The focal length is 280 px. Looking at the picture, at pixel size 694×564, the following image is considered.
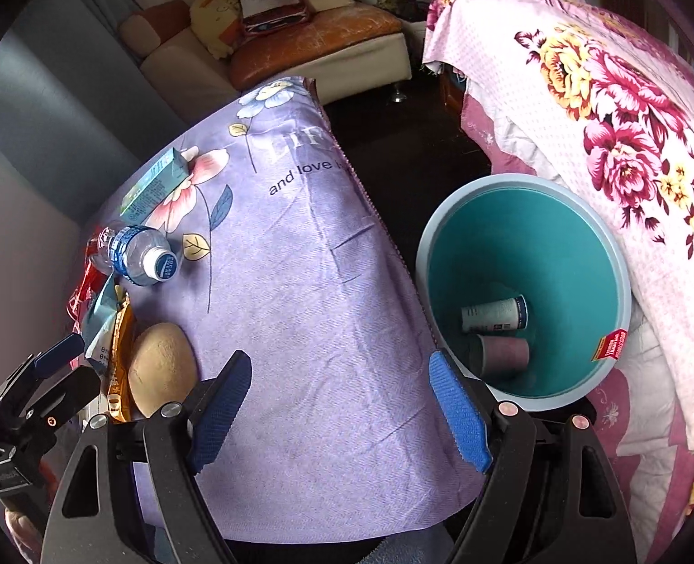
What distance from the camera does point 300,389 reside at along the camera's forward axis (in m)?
0.18

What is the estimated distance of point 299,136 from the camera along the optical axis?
0.27m

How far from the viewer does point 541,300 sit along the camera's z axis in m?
0.36

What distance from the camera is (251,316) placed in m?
0.21

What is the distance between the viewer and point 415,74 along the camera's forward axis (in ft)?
3.34

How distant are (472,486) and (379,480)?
8.0 centimetres

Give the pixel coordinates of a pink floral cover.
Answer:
(606, 126)

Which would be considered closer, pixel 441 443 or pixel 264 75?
pixel 441 443

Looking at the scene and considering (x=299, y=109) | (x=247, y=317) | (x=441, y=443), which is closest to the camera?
(x=441, y=443)

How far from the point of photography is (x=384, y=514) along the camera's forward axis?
5.07 inches

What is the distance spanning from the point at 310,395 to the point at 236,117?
0.41 m

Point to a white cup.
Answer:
(492, 314)

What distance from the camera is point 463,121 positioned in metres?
0.56

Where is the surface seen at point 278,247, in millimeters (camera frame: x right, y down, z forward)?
(-57, -29, 228)

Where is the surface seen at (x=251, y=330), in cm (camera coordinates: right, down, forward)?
(-7.3, 3.8, 20.4)

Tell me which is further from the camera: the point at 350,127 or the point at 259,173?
the point at 350,127

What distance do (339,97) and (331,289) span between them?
3.246ft

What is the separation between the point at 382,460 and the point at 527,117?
49.2 centimetres

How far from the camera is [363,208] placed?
236 millimetres
